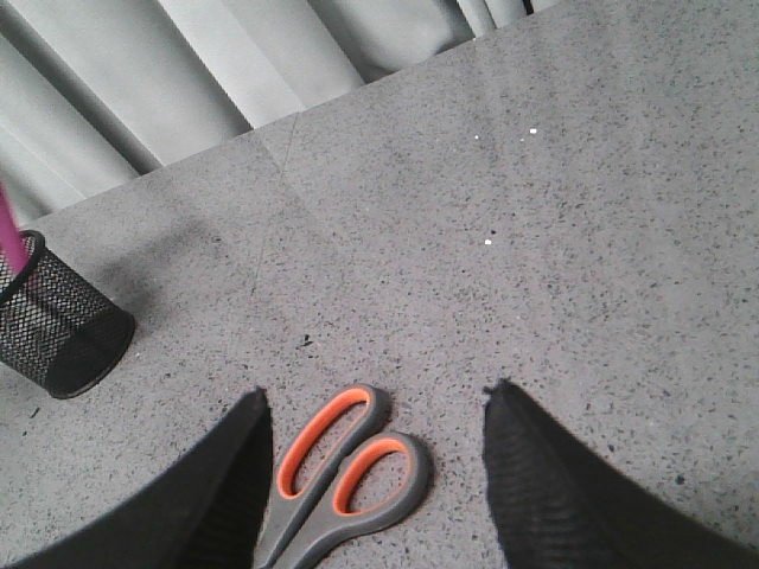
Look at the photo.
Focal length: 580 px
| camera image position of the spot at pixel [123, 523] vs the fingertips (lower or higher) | lower |
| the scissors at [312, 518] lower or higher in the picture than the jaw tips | lower |
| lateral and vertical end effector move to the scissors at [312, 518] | left: 3.2 cm and down: 13.0 cm |
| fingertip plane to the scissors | 11.4 cm |
